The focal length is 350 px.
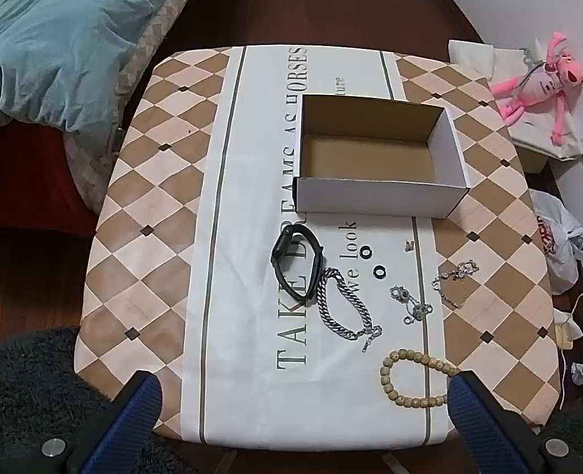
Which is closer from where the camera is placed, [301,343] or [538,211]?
[301,343]

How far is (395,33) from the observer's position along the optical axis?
1278 mm

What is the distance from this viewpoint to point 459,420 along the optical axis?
0.092m

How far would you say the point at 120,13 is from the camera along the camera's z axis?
461mm

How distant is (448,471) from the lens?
594mm

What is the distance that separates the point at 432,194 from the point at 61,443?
0.359m

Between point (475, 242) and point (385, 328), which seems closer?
point (385, 328)

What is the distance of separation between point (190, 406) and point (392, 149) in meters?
0.384

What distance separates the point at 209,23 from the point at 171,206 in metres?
1.309

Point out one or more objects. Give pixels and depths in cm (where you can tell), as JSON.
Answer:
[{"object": "crumpled blue duvet", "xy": [15, 50]}, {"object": "bed", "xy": [164, 16], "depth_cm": 63.4}, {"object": "small table", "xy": [164, 203], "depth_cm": 40.2}]

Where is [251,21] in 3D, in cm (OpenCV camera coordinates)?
(-17.9, -94.3, 130.6)

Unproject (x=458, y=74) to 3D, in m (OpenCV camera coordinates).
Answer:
(0.282, -0.288, 0.509)

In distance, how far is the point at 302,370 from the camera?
0.323m

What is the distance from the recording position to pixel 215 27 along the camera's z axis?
1.295 meters

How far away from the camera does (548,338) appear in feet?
1.063

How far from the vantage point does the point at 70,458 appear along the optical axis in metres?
0.058

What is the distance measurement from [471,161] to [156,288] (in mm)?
431

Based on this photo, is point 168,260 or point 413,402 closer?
point 413,402
